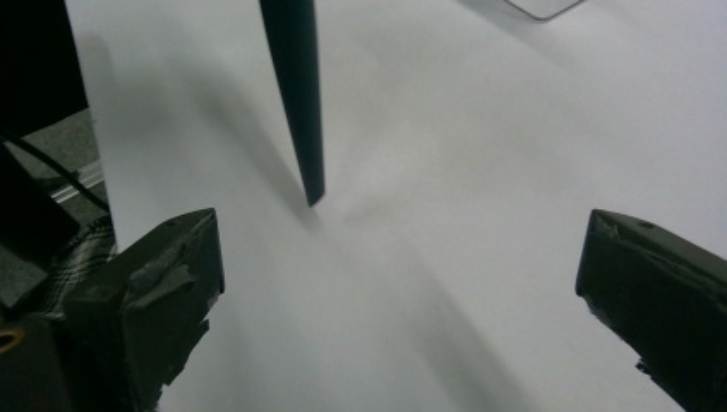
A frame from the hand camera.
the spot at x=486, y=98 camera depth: 21.9 cm.
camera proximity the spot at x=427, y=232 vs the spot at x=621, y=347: The spot at x=621, y=347.
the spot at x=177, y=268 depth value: 7.2 cm.
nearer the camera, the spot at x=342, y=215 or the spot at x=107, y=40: The spot at x=342, y=215.
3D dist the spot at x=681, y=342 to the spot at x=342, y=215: 14.5 cm.
